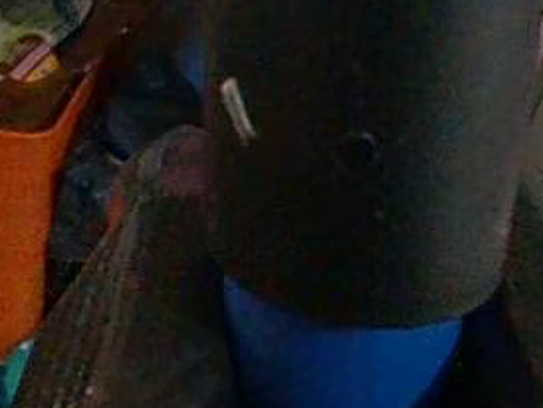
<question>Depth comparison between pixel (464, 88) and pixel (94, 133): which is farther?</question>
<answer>pixel (94, 133)</answer>
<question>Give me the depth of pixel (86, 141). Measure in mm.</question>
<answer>around 552 mm</answer>
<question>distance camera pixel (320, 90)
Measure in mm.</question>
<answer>around 54 mm</answer>
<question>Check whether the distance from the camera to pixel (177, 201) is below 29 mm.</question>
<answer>no</answer>
